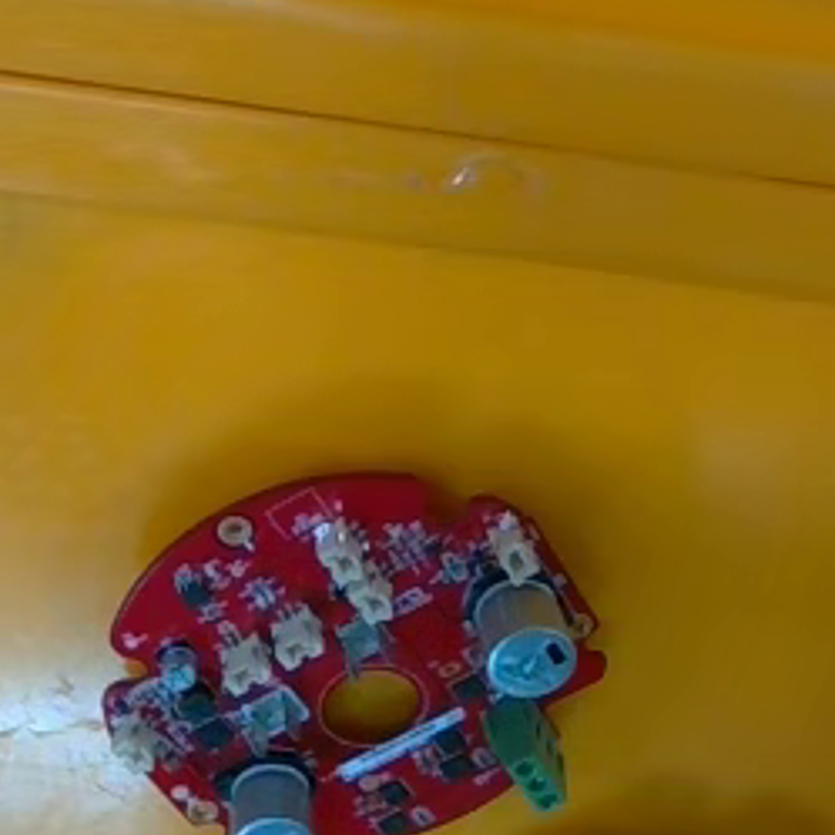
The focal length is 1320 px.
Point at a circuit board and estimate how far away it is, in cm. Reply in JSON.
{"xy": [246, 632], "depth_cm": 24.3}
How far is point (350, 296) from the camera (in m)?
0.24
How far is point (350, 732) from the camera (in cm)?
26.1
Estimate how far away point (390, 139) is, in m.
0.16
